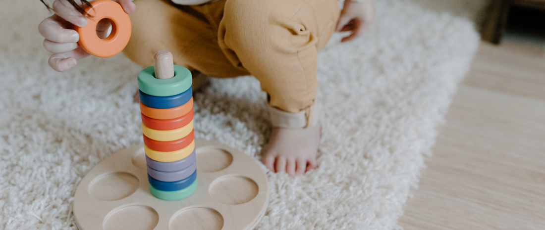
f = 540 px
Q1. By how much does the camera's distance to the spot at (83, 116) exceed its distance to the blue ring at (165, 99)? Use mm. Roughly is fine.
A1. about 231 mm

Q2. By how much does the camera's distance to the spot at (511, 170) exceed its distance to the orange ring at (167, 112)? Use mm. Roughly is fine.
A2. about 171 mm

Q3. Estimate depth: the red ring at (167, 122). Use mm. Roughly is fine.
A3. about 527 mm

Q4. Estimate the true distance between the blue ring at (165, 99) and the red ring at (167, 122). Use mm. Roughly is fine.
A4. about 27 mm

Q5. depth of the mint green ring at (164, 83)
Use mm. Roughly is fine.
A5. about 507 mm

